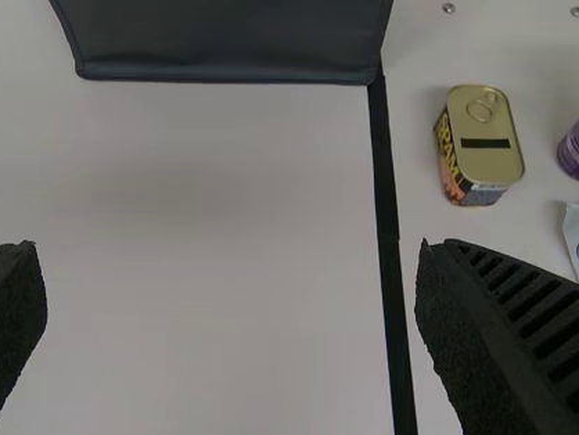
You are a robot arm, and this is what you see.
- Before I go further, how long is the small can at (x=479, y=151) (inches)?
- approx. 4.2 inches
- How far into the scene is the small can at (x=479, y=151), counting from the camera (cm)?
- approx. 45.7 centimetres
